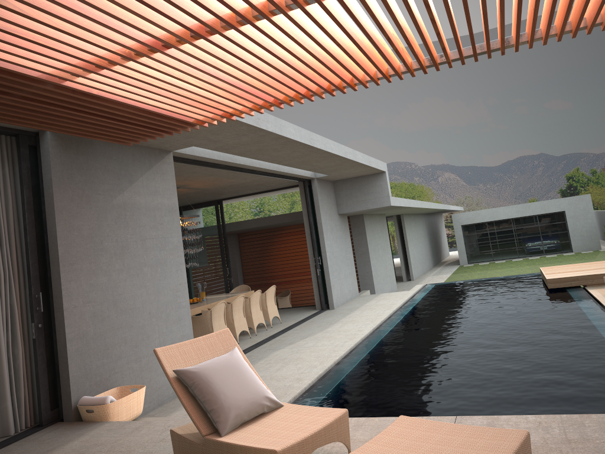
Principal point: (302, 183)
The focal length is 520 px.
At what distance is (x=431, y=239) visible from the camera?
30.5 meters

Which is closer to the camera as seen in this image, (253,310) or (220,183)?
(253,310)

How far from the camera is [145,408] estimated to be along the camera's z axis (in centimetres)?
609

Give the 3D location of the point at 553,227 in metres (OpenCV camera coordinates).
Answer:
(12.84, 2.29, 26.74)

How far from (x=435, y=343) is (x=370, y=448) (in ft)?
17.0

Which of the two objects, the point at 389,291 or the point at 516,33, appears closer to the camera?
the point at 516,33

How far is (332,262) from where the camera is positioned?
43.4 ft

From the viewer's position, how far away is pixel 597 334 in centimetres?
684

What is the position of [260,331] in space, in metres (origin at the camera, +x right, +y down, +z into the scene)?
(-0.87, 3.07, 10.77)

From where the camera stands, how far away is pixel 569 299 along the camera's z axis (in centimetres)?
966

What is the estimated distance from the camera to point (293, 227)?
59.5 feet

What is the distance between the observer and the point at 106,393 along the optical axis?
219 inches

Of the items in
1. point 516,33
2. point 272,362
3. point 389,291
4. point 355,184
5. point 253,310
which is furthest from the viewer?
point 389,291

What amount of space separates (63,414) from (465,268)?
77.3 feet

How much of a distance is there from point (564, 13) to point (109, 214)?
16.5ft

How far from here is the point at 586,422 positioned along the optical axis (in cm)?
341

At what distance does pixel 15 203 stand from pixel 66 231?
585 mm

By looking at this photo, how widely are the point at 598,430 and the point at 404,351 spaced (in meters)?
4.26

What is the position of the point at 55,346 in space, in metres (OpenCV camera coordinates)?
(-2.50, 1.65, 5.29)

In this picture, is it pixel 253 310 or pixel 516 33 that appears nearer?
pixel 516 33

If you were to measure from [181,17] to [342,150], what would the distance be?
746cm

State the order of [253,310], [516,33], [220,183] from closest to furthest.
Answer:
1. [516,33]
2. [253,310]
3. [220,183]

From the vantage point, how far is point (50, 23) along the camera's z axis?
2851 millimetres
